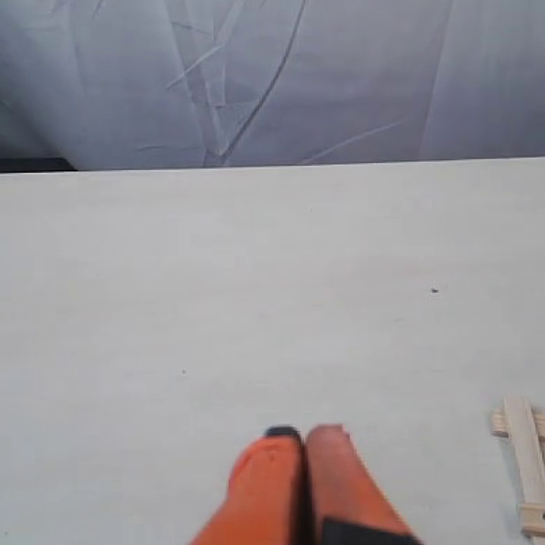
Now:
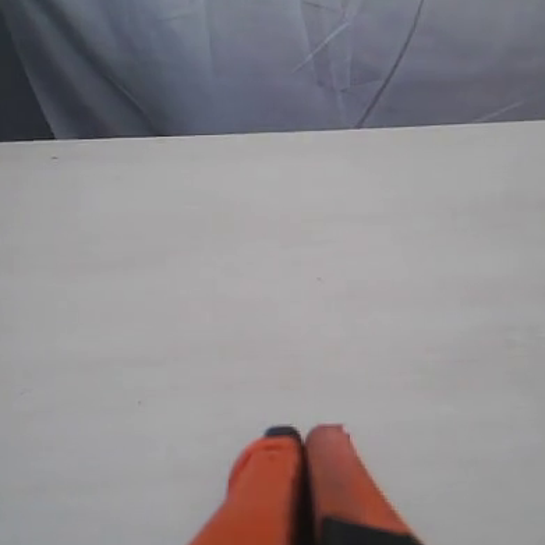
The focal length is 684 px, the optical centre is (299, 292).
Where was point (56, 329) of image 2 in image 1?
out of view
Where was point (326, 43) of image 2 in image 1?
[200, 63]
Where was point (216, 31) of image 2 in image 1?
[83, 45]
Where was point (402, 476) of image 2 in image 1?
out of view
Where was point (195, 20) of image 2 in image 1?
[60, 32]
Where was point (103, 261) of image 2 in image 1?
out of view
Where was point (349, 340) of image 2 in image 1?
[206, 450]
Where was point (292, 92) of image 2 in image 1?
[166, 107]
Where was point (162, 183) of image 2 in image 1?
[26, 242]
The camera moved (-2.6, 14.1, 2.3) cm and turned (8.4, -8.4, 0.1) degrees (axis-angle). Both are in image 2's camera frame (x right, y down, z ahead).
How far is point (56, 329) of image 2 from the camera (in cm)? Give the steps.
In image 1: out of view, so can't triangulate
Depth ≈ 42.6 cm
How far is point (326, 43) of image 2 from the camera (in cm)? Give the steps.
In image 1: (200, 63)
Lens distortion: small
With the camera's turn undone = (200, 63) rotated by (-8.4, 8.4, -0.1) degrees = (303, 172)
Disparity in y = 172 - 43 = 129 px
Pixels from centre = 172 - 292 = -120 px
Depth = (focal length * move down - pixels from centre * move ahead) / disparity = (684 * 14.1 - (-120) * 2.3) / 129 = (9644.4 - (-276)) / 129 = 9920.4 / 129 = 76.9 cm
